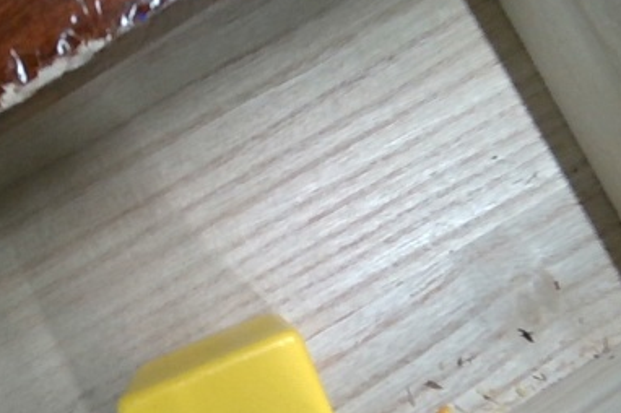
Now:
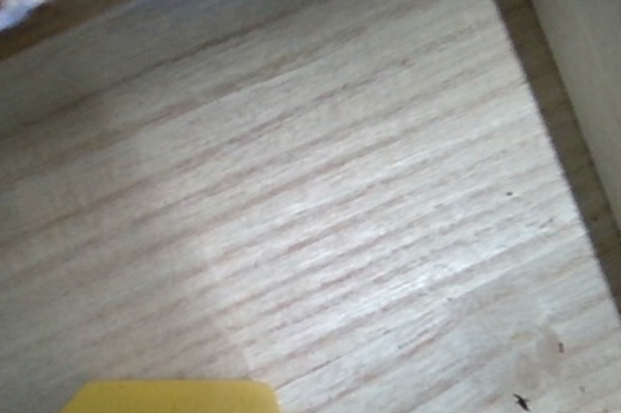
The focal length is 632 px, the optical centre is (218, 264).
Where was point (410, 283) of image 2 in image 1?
[415, 241]
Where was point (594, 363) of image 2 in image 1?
[589, 297]
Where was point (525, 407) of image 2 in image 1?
[530, 339]
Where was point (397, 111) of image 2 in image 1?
[389, 99]
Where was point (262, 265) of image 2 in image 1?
[288, 236]
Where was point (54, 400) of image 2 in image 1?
[130, 359]
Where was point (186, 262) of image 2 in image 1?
[226, 239]
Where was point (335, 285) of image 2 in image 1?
[351, 247]
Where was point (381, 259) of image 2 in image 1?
[388, 222]
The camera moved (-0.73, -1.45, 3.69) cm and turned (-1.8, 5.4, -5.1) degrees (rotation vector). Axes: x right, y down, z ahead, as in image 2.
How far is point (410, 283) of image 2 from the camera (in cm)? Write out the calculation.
Match in image 1: (415, 241)
Lens distortion: small
Corrected for the turn = (415, 241) rotated by (1.8, -5.4, 5.1) degrees = (354, 237)
Parallax in x = 354 − 410 = -56 px
Pixels from centre = 354 − 218 = 136 px
Depth = (focal length × move right − pixels from centre × move ahead) ÷ parallax = (632 × (-0.73) − 136 × 3.69) ÷ (-56) = (-461.36 − 501.84) ÷ (-56) = -963.2 ÷ (-56) = 17.2 cm
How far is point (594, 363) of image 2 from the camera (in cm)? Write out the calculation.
Match in image 1: (589, 297)
Lens distortion: small
Corrected for the turn = (589, 297) rotated by (1.8, -5.4, 5.1) degrees = (509, 305)
Parallax in x = 509 − 594 = -85 px
Pixels from centre = 509 − 218 = 291 px
Depth = (focal length × move right − pixels from centre × move ahead) ÷ parallax = (632 × (-0.73) − 291 × 3.69) ÷ (-85) = (-461.36 − 1073.79) ÷ (-85) = -1535.15 ÷ (-85) = 18.1 cm
